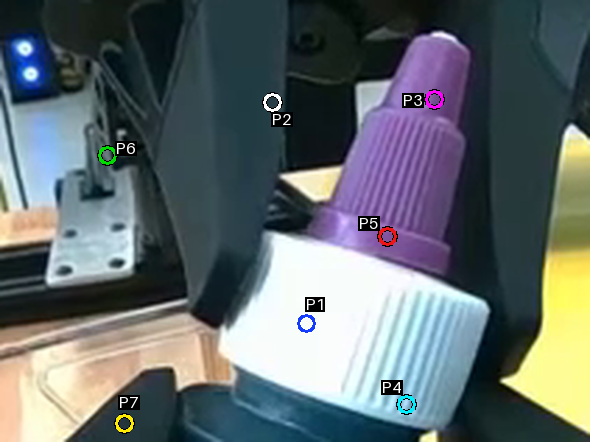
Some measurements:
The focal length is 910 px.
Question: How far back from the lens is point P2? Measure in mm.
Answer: Close to 96 mm.

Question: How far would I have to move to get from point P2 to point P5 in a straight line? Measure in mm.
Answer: About 20 mm, straight-line.

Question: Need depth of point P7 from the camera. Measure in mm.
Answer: 86 mm.

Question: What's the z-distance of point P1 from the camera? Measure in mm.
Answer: 84 mm or so.

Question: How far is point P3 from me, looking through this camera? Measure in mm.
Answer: I'd estimate 94 mm.

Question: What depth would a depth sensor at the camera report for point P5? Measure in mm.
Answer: Depth: 88 mm.

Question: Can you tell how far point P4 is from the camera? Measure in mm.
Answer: Point P4 sits about 84 mm away.

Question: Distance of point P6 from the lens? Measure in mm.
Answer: Depth: 510 mm.

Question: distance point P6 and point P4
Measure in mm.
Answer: Just about 445 mm.

